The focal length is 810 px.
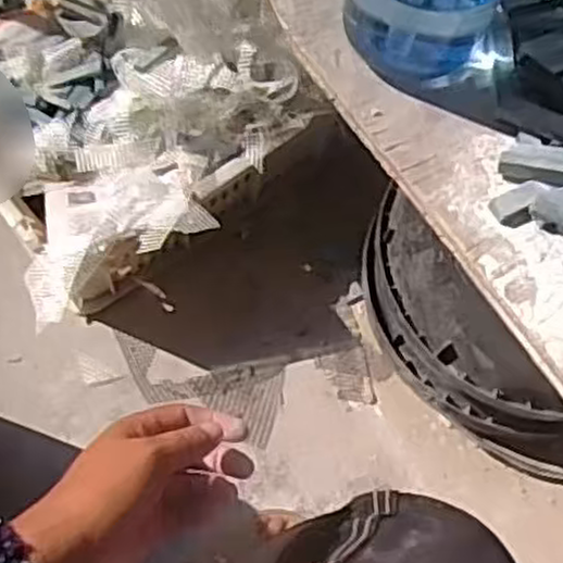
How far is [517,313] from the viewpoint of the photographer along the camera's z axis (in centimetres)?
43.3

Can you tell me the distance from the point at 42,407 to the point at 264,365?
0.767 ft

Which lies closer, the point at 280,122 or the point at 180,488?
the point at 180,488

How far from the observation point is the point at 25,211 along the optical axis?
2.568 ft

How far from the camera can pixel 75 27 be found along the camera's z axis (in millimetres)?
797

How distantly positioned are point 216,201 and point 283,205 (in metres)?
0.09

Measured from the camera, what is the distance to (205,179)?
30.91 inches

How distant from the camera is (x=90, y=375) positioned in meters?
0.85

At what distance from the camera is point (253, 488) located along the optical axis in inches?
33.19

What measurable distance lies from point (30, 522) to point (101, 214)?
0.41 m

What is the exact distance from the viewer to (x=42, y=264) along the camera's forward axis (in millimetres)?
730

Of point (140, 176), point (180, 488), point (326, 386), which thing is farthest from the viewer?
point (326, 386)

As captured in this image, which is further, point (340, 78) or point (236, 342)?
point (236, 342)

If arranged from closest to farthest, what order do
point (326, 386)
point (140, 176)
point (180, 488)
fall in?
point (180, 488), point (140, 176), point (326, 386)

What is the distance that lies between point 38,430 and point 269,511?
0.24m

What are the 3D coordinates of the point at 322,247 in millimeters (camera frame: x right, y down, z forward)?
(46, -39, 922)

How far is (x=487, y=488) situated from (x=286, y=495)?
0.21 m

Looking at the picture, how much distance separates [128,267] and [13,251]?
0.421 ft

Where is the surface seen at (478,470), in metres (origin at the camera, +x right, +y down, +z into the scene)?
(0.209, 0.199, 0.878)

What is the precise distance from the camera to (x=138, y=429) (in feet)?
1.42

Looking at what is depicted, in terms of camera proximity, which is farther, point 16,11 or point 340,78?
point 16,11

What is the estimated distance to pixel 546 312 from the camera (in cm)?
43.4

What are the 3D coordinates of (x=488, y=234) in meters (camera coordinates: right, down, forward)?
(0.114, -0.026, 0.447)
